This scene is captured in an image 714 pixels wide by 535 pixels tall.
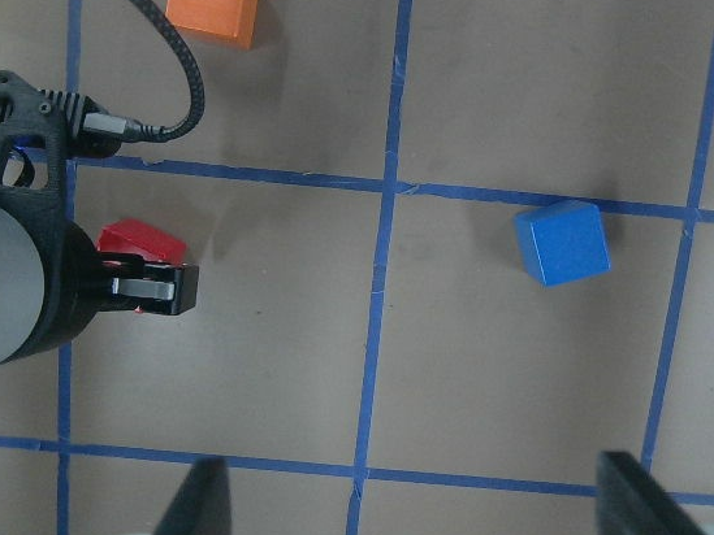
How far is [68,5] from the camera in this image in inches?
17.22

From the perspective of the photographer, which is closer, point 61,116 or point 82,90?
point 61,116

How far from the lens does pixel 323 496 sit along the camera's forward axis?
0.51m

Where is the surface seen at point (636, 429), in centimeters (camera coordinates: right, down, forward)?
(22.8, 13.2, 49.3)

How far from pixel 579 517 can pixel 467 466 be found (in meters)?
0.10

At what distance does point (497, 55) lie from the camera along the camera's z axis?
44.1 centimetres

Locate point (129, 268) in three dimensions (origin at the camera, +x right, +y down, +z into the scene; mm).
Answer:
(-126, 0, 337)

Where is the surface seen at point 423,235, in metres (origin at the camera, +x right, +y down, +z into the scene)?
(0.051, -0.025, 0.465)

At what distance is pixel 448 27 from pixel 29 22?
1.007 feet

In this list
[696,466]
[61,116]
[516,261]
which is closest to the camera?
[61,116]

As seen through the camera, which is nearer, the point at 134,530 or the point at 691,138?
the point at 691,138

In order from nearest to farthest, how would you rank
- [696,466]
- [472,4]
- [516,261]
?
[472,4] → [516,261] → [696,466]

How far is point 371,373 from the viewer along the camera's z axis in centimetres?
48.6

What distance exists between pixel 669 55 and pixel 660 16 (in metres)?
0.03

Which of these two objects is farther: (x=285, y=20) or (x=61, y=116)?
(x=285, y=20)

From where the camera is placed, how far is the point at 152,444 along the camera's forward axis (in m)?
0.50

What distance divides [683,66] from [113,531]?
23.00 inches

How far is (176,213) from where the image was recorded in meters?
0.46

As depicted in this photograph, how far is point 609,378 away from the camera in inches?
19.11

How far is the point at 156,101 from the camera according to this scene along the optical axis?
0.45 m

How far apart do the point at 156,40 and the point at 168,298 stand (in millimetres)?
223

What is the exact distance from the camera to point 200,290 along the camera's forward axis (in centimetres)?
47.5

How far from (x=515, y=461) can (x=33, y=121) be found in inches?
16.63
